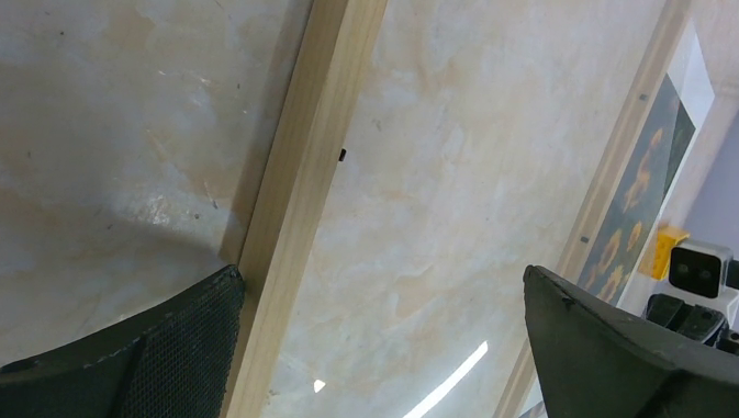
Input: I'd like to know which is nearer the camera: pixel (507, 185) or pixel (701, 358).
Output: Pixel (701, 358)
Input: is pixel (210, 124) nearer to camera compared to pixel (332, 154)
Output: Yes
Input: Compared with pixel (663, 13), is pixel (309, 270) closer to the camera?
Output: Yes
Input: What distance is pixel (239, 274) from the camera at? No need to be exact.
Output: 147 mm
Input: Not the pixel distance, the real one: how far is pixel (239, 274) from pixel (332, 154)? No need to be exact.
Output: 49 mm
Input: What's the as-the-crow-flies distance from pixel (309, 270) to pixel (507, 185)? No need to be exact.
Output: 146 mm
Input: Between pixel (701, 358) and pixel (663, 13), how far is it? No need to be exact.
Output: 377 mm
